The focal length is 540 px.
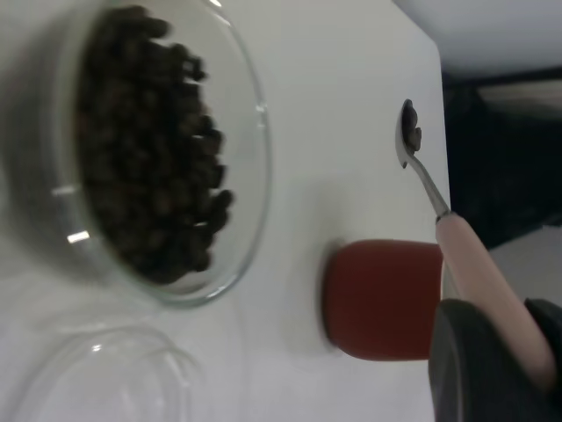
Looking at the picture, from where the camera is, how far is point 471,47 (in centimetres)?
91.8

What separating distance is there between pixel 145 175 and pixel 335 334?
0.29 metres

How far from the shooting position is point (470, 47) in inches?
36.11

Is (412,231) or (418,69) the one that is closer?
(412,231)

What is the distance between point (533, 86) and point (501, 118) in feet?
0.30

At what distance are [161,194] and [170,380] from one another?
136mm

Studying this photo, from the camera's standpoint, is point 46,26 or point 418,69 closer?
point 46,26

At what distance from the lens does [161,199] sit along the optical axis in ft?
0.47

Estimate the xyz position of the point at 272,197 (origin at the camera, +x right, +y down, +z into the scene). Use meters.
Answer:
(-0.009, -0.013, 0.350)

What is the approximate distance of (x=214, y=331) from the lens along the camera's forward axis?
11.19 inches

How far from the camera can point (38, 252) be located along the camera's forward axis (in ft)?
0.63

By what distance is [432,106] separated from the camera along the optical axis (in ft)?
2.69

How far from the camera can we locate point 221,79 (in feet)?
1.00

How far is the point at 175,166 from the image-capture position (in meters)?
0.15

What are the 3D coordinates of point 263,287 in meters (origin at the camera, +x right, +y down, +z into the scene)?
(-0.014, 0.044, 0.333)

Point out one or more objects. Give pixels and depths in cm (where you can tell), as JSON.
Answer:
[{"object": "spoon", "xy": [466, 265]}, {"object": "coffee cup", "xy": [383, 301], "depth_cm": 37.6}]

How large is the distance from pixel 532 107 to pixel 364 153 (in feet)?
2.85

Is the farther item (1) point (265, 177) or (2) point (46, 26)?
(1) point (265, 177)
